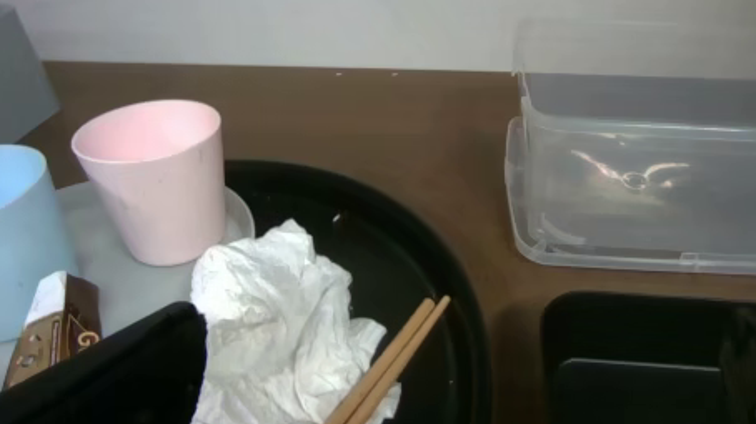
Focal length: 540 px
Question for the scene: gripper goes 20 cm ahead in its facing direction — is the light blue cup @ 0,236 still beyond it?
No
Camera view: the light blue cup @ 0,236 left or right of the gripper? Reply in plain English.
To grasp the light blue cup @ 0,236, the jaws have to slide left.
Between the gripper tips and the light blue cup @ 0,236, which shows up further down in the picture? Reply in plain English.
In the picture, the gripper tips appear further down.
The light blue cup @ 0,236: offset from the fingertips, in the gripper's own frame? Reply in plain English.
The TCP reaches the light blue cup @ 0,236 after a tool-frame translation of 21.6 cm left, 7.7 cm down and 13.5 cm forward.
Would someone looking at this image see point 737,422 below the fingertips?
Yes.
